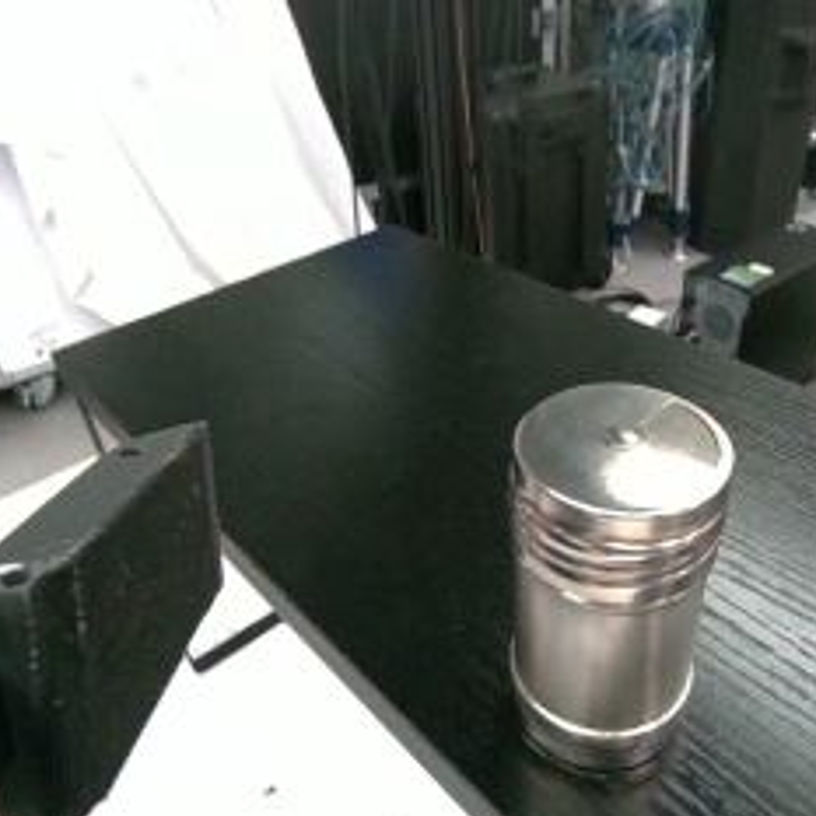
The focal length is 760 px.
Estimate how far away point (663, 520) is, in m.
0.127
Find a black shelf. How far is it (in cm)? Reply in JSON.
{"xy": [411, 422], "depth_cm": 28.6}
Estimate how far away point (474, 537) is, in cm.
23.5
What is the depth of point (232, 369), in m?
0.327
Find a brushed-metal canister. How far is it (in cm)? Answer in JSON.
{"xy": [618, 572], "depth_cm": 13.3}
